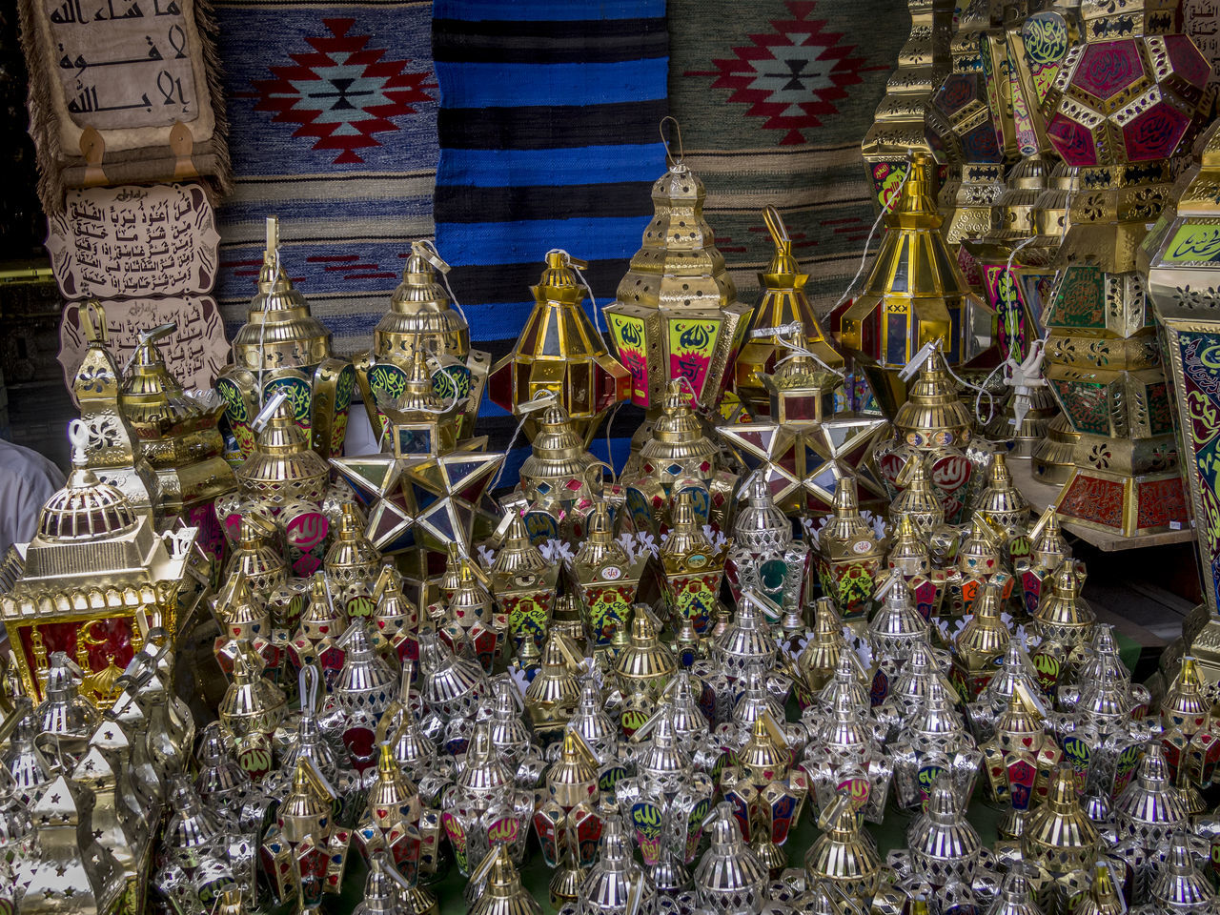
Determine the length of the brass lantern near (913, 294). Tell me briefly.
The longest visible dimension of the brass lantern near (913, 294) is 0.38 metres.

Quick one: is the brass lantern near (913, 294) under 0.37 metres wide?
yep

Find the true width of the star-shaped lantern near (423, 476). Tell me briefly.
For the star-shaped lantern near (423, 476), the width is 0.25 metres.

The gold mosque-shaped lantern near (678, 300) — depth? Tell me briefly.
The depth of the gold mosque-shaped lantern near (678, 300) is 2.29 metres.

With the gripper opened to 0.5 metres, will the gold mosque-shaped lantern near (678, 300) fit between the fingers?
yep

Please tell me the depth of the brass lantern near (913, 294) as seen from the camera. Tell me briefly.
The depth of the brass lantern near (913, 294) is 2.34 metres.

Give the depth of the star-shaped lantern near (423, 476) relative to the camera. Tell me briefly.
The depth of the star-shaped lantern near (423, 476) is 2.12 metres.

